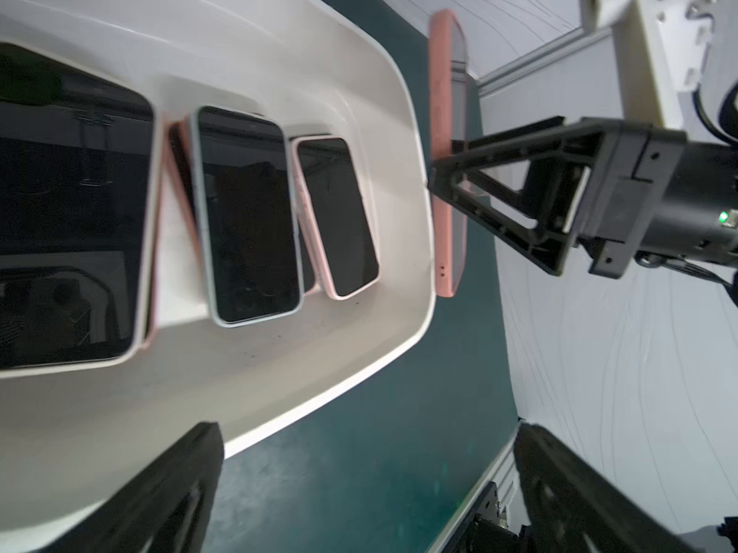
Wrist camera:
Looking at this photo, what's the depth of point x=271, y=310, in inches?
9.4

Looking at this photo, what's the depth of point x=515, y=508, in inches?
25.3

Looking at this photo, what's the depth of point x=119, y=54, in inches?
8.0

